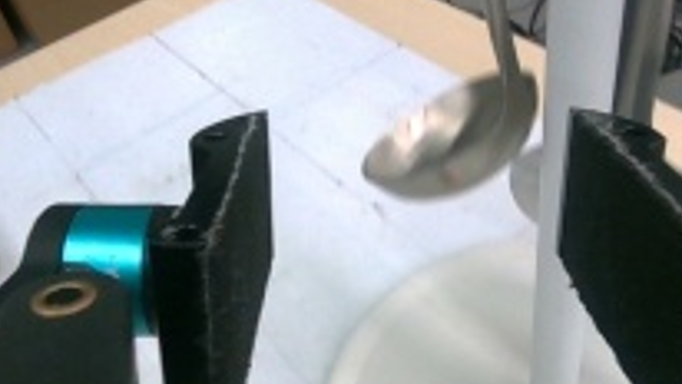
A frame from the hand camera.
Operator: Find the depth of pixel (438, 365).
1) 165.2 centimetres
2) 35.1 centimetres
3) 16.2 centimetres
4) 76.1 centimetres
Robot: 2
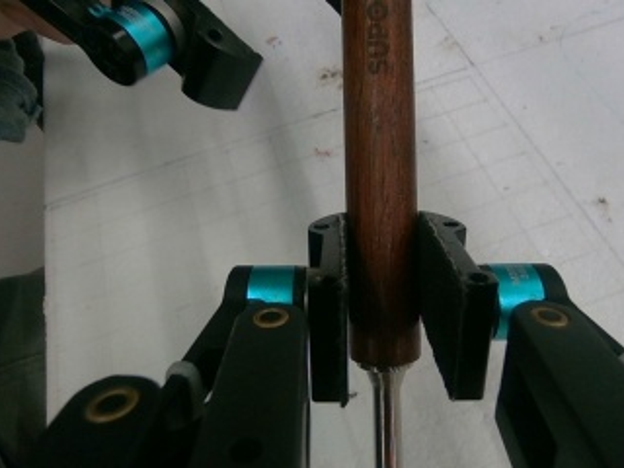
Operator: Find the depth of pixel (168, 289).
1) 19.7 centimetres
2) 29.9 centimetres
Robot: 1
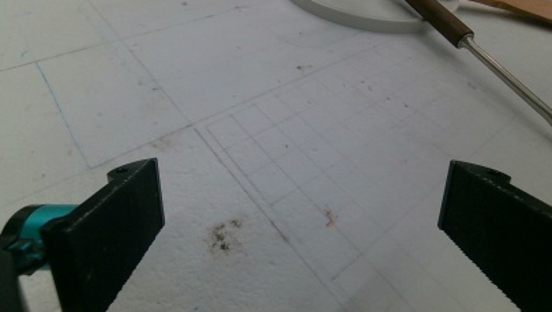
Operator: Find the depth of pixel (356, 301).
1) 52.9 centimetres
2) 26.4 centimetres
3) 13.2 centimetres
4) 105.7 centimetres
Robot: 3
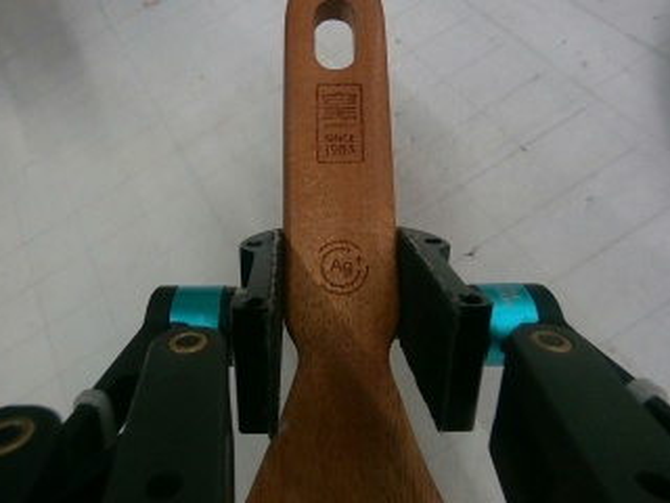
Operator: Find the depth of pixel (105, 223).
1) 16.6 centimetres
2) 11.8 centimetres
Robot: 1
